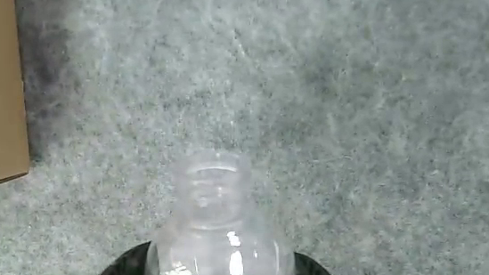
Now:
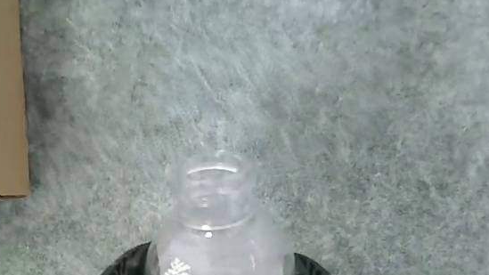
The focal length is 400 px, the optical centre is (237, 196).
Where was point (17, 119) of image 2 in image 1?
[13, 84]
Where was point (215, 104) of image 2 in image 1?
[249, 76]
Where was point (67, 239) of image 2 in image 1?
[73, 221]
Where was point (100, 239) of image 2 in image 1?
[111, 224]
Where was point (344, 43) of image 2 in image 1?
[413, 8]
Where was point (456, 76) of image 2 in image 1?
out of view
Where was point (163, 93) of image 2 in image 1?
[188, 57]
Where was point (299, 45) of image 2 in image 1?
[358, 8]
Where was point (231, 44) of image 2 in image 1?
[273, 0]
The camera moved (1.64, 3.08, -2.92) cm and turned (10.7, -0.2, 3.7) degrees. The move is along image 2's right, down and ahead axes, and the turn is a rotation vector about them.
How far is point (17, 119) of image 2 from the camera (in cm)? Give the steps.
Same point in image 1: (13, 84)
Lens distortion: small
With the camera's turn undone = (13, 84) rotated by (-10.7, 0.2, -3.7) degrees = (17, 175)
Disparity in y = 175 − 119 = 56 px
Pixels from centre = 175 − 196 = -21 px
Depth = (focal length × move down − pixels from centre × move ahead) ÷ disparity = (400 × 3.08 − (-21) × (-2.92)) ÷ 56 = (1232 − 61.32) ÷ 56 = 1170.68 ÷ 56 = 20.9 cm
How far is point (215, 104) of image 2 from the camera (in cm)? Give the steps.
Same point in image 1: (249, 76)
Lens distortion: small
With the camera's turn undone = (249, 76) rotated by (-10.7, 0.2, -3.7) degrees = (245, 153)
Disparity in y = 153 − 104 = 49 px
Pixels from centre = 153 − 196 = -43 px
Depth = (focal length × move down − pixels from centre × move ahead) ÷ disparity = (400 × 3.08 − (-43) × (-2.92)) ÷ 49 = (1232 − 125.56) ÷ 49 = 1106.44 ÷ 49 = 22.6 cm
